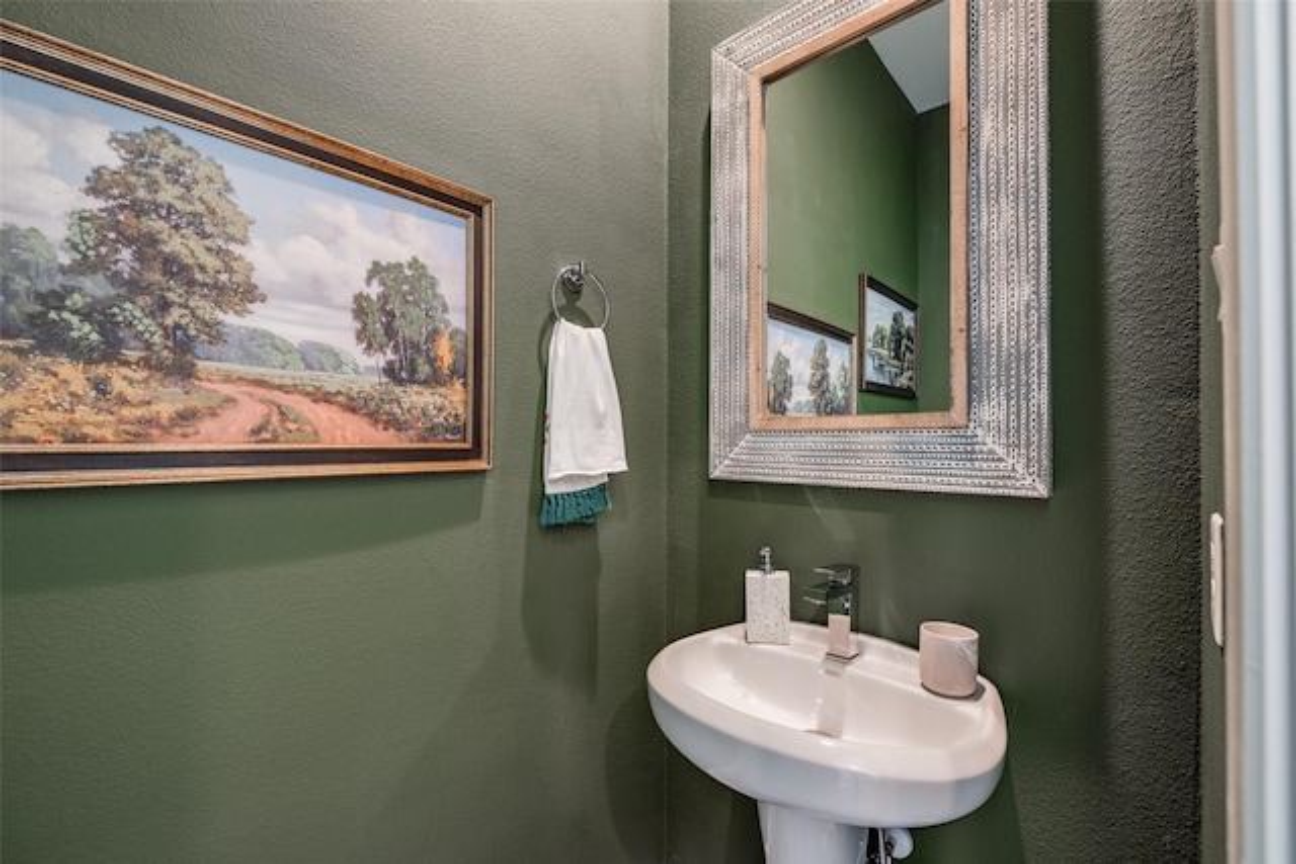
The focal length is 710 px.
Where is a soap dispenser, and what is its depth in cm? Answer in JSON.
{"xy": [768, 603], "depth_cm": 126.7}
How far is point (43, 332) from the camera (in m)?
0.84
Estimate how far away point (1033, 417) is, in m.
1.04
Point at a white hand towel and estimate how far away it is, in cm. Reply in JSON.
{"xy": [580, 425], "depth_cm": 132.1}
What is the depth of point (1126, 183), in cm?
98.4
